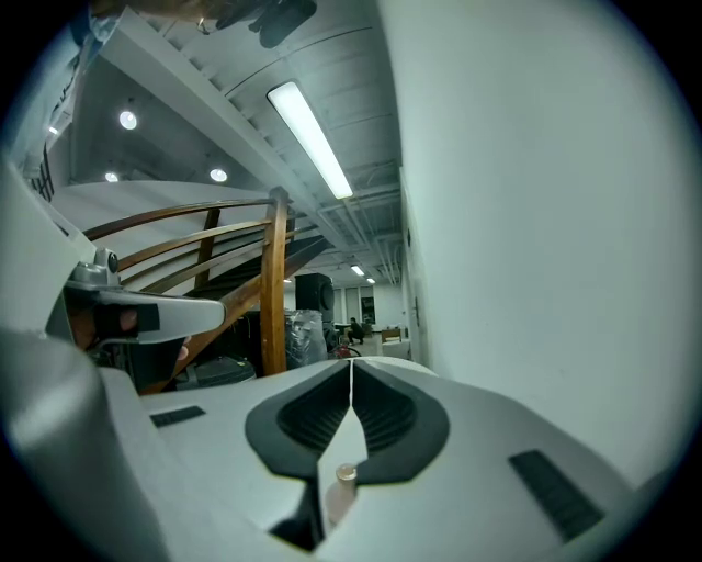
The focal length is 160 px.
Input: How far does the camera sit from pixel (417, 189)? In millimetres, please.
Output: 785 mm
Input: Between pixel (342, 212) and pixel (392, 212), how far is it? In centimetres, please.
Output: 66.6 cm
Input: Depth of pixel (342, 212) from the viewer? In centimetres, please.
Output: 193.8 cm
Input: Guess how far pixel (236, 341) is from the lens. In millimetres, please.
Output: 1308 mm
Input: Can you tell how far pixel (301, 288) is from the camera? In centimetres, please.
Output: 247.3 cm
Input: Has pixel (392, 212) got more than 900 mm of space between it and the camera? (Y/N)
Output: Y
